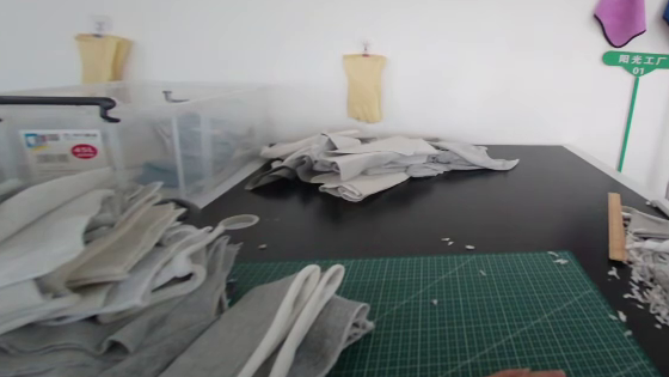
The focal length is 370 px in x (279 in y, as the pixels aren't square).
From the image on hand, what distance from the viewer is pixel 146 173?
3.555 feet

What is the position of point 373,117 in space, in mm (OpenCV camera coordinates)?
(119, -325, 1352)

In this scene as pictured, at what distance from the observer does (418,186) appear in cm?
105.8

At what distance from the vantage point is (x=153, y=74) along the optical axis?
1.364 m

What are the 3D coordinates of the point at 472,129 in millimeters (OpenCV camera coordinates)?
(475, -263, 1294)

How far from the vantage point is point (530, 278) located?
21.17 inches

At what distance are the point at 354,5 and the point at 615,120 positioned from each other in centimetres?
112.5

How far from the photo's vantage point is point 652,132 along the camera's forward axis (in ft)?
3.742

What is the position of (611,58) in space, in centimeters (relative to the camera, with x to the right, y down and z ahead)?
(95.5, -59.1, 101.3)

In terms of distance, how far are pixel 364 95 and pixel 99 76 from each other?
0.852 meters

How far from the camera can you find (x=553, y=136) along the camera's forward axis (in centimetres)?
125.0

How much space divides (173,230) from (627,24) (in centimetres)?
141.0

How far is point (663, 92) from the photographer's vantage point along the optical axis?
1.037 meters

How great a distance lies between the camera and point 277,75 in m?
1.273

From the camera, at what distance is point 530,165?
1.047 m

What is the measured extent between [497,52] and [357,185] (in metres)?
0.753

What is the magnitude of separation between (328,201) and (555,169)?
2.200 feet

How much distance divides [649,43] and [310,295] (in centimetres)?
142.7
